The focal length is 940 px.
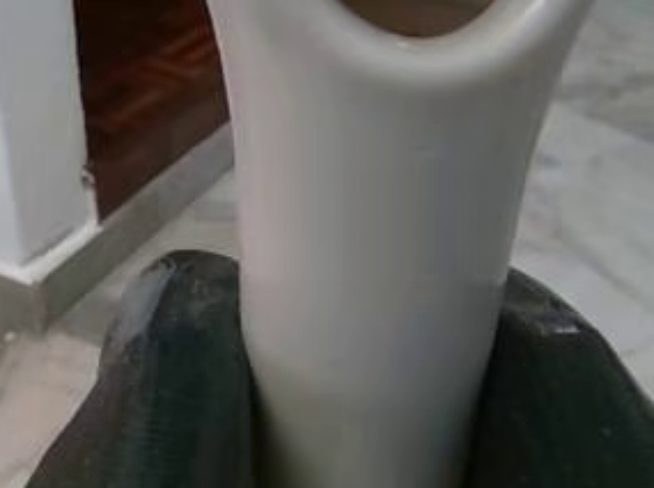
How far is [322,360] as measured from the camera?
7.0 cm

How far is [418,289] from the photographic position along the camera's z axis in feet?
0.219

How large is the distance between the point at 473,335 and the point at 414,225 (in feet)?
0.045

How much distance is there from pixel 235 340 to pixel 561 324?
3.1cm

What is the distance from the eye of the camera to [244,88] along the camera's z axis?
64mm

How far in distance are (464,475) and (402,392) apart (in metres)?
0.019

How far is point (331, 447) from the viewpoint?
7.3cm

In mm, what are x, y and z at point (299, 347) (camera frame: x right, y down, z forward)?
(-2, 8, 70)

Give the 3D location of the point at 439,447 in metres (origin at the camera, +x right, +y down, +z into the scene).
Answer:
(0.009, 0.017, 0.079)

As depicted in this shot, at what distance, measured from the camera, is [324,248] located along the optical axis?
0.065m

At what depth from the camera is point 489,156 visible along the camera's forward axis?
65 mm

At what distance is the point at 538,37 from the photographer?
6.4cm

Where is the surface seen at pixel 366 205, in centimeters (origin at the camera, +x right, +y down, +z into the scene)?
(0.3, -0.3, 6.3)

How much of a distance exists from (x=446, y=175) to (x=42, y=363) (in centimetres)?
116.7

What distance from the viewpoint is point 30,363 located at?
1.157 metres

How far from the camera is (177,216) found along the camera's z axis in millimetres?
1439
